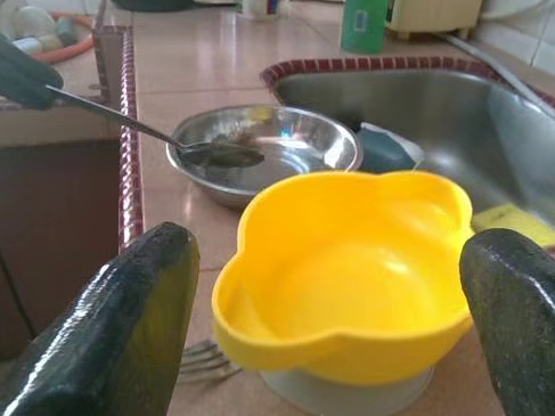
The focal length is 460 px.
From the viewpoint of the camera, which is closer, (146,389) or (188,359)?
(146,389)

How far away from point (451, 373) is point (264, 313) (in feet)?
0.331

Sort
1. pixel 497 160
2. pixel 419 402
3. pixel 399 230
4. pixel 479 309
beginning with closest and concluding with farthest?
pixel 479 309
pixel 419 402
pixel 399 230
pixel 497 160

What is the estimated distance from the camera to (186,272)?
9.6 centimetres

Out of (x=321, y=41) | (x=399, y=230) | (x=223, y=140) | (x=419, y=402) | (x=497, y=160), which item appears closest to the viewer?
(x=419, y=402)

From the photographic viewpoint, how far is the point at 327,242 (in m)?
0.245

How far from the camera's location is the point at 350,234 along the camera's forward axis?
0.248m

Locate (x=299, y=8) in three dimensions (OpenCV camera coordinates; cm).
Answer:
(4.3, -38.6, 89.5)

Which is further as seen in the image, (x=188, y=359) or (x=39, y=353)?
(x=188, y=359)

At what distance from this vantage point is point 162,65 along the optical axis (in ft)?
1.913

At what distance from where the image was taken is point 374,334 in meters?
0.156

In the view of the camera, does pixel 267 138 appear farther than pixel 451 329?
Yes

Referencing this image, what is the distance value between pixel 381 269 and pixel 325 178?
5.7 centimetres

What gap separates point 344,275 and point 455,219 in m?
0.064

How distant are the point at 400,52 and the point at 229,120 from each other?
0.391 meters

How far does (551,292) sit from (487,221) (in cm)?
53.3

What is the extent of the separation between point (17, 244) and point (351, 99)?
693 mm

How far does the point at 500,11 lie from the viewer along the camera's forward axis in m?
0.703

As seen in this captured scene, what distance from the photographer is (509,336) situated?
7.7cm

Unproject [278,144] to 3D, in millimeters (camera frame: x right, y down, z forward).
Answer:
(2, -54, 392)

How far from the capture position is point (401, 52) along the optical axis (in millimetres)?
675

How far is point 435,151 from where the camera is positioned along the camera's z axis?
696 millimetres

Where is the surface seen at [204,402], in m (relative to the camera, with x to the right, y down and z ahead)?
(-0.032, 0.087, 0.203)
